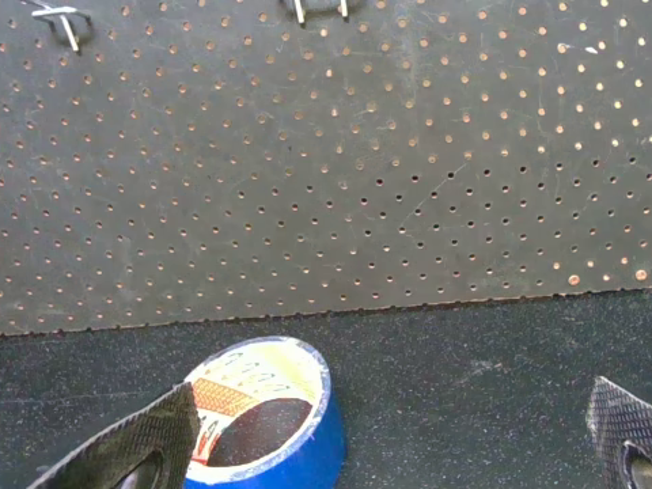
How far must the end effector move forward until its tips are level with the blue tape roll at pixel (303, 466)? Tell me briefly. Answer: Approximately 5.9 centimeters.
Looking at the image, how far left or right of the fingertips is the blue tape roll at pixel (303, 466)? Tell me briefly. Answer: About 4.3 centimeters left.
Which way, up or down in the wrist camera picture, should the jaws move so they point straight at the blue tape roll at pixel (303, 466)? Tell me briefly. Answer: Direction: down.
